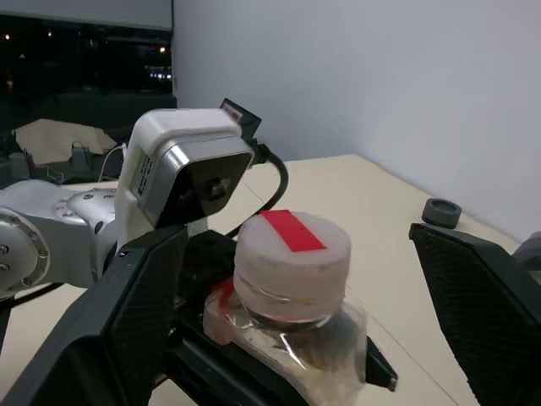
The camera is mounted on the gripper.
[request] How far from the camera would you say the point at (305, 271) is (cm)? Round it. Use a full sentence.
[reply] In this image, the depth of the point at (305, 271) is roughly 10 cm.
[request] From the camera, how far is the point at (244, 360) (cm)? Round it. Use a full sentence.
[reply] The range from the camera to the point at (244, 360) is 11 cm.
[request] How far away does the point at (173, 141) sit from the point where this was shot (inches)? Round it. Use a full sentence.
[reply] In this image, the depth of the point at (173, 141) is roughly 5 in.
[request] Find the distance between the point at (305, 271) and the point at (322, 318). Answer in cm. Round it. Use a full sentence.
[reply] The point at (305, 271) and the point at (322, 318) are 2 cm apart.
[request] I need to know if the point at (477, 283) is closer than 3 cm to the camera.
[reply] nope
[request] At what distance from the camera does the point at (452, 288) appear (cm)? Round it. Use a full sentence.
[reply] Relative to the camera, the point at (452, 288) sits at a depth of 8 cm.
